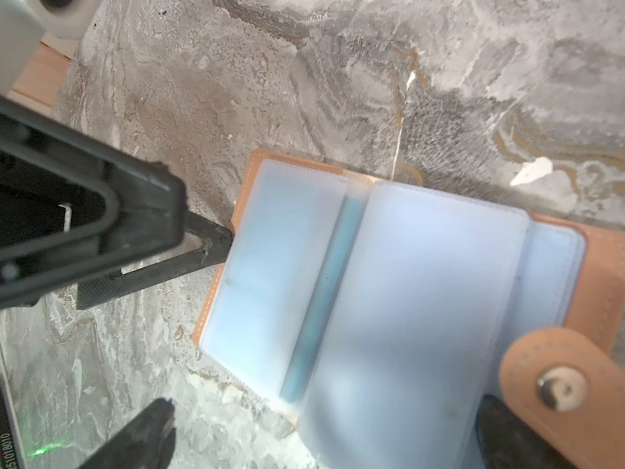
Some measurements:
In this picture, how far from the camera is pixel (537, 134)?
10.5 centimeters

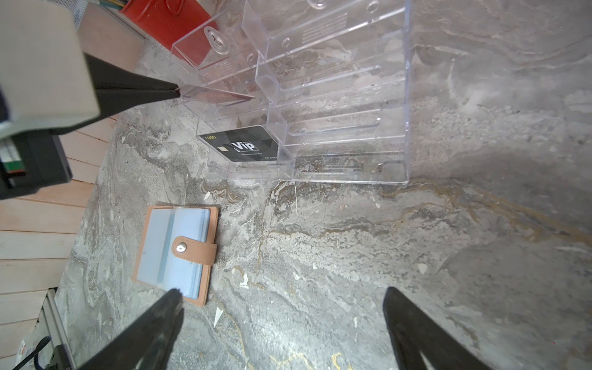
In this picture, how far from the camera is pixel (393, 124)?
17.0 centimeters

